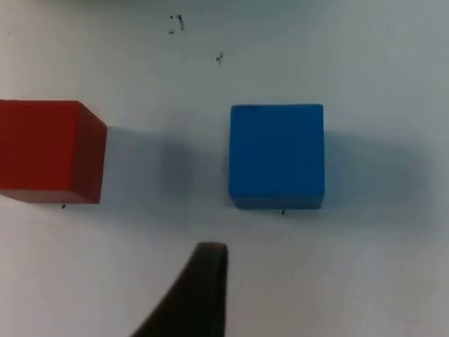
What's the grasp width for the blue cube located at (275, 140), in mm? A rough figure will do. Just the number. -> 50
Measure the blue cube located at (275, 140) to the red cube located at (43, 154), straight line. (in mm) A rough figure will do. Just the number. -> 125
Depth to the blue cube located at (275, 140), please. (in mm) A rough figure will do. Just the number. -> 312
